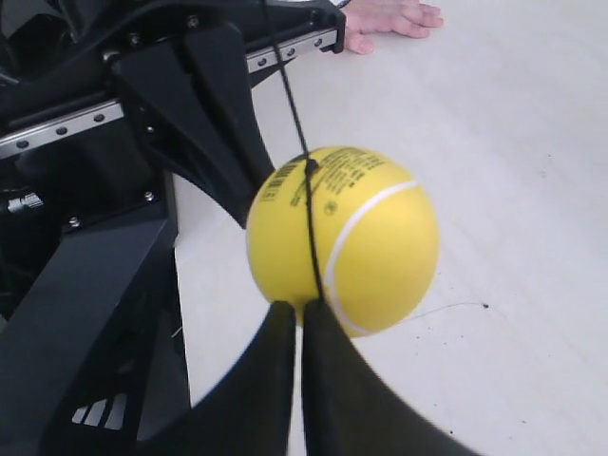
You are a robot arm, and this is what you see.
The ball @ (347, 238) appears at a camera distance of 109 mm.
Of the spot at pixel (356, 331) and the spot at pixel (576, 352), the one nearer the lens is the spot at pixel (356, 331).
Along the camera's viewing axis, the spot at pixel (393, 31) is 602 mm out.
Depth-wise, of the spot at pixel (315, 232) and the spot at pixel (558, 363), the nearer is the spot at pixel (315, 232).
